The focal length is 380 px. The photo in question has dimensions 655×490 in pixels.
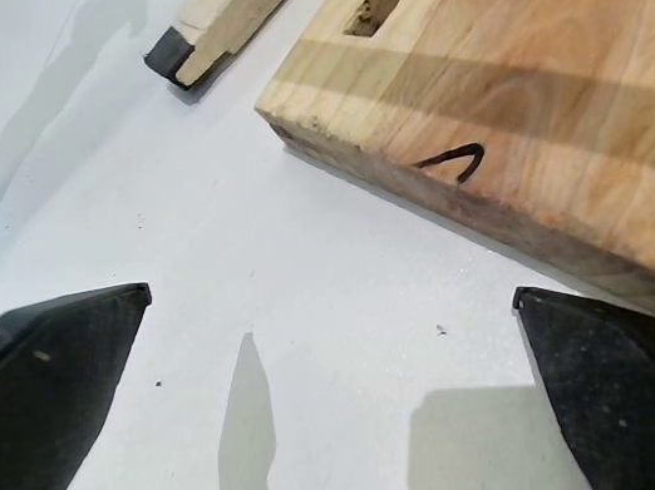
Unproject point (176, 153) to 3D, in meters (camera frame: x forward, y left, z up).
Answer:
(0.191, 0.074, 0.044)

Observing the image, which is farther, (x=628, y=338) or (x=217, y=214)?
(x=217, y=214)

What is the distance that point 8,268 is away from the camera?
229mm

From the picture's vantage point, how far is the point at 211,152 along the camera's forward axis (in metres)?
0.179

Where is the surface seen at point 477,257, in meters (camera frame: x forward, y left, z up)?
(0.103, -0.041, -0.004)

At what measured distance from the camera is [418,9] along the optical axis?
0.382ft

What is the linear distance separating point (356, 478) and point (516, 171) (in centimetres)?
8.4

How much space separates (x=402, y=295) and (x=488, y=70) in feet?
0.200

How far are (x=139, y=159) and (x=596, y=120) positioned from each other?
0.653 feet

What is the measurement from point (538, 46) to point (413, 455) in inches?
4.00

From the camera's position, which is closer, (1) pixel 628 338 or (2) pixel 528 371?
(1) pixel 628 338

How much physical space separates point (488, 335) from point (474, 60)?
0.069m

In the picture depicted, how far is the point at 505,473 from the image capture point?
0.081 meters

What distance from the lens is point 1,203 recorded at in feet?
0.881

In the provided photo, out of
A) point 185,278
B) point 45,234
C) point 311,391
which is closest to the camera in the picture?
point 311,391

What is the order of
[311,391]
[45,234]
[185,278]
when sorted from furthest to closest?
[45,234]
[185,278]
[311,391]

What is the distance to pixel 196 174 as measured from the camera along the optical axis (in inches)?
6.97

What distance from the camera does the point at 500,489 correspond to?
0.261ft

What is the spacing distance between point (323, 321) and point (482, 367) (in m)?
0.048

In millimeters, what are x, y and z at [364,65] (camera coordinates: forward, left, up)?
(119, -11, 54)

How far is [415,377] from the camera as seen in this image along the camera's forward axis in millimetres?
97

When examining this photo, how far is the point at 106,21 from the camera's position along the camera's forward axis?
302mm

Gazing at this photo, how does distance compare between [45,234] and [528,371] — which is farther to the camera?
[45,234]
